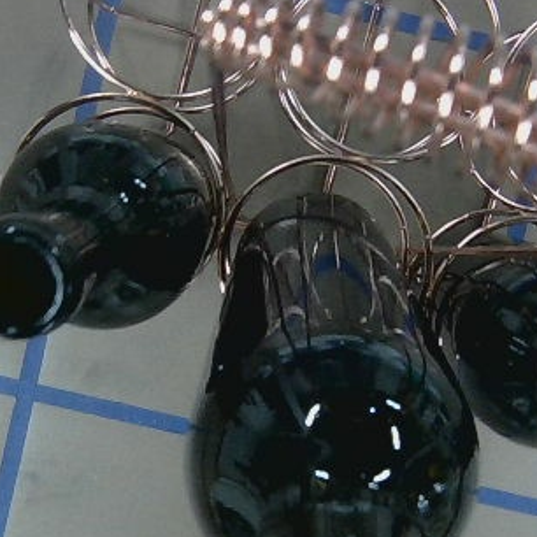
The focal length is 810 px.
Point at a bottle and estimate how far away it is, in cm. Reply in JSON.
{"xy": [97, 239], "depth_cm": 20.4}
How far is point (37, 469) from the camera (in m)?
0.441
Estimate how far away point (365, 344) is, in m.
0.181
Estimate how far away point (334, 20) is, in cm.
41.5
